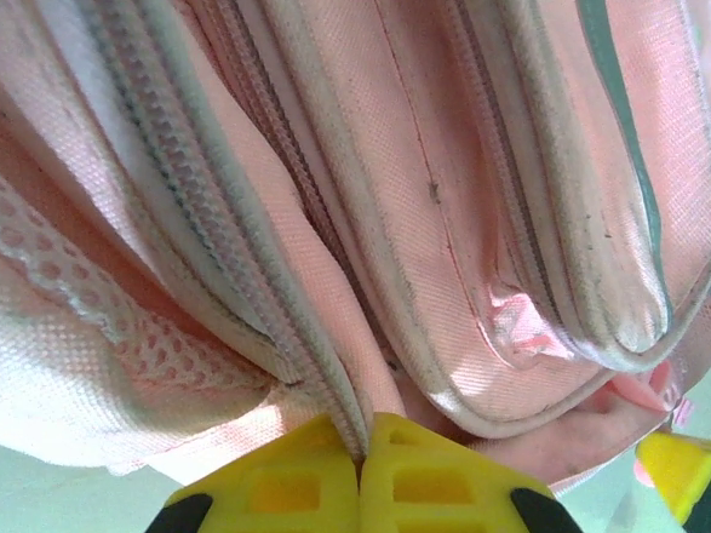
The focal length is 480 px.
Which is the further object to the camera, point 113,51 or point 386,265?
point 386,265

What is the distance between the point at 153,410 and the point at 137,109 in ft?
0.147

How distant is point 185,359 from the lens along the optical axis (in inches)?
3.05

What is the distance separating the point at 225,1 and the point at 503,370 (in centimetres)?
9.8

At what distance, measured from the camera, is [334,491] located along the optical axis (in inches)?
2.55

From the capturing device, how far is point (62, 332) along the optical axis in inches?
2.55

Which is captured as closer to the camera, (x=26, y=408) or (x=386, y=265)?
(x=26, y=408)

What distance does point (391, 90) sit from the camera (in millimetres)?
91

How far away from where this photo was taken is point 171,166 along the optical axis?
65mm

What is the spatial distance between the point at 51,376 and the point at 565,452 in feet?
0.462

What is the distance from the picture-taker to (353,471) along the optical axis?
6.9 centimetres

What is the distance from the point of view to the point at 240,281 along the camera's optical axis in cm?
7.0

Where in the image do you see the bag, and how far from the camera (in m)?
[449, 216], 0.102 m

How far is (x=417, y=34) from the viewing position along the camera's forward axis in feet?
0.296

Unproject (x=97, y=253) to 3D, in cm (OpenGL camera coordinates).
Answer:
(-4.0, 0.2, -7.2)

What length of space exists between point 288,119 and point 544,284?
2.51 inches

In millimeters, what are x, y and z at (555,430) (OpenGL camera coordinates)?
(62, -51, -146)
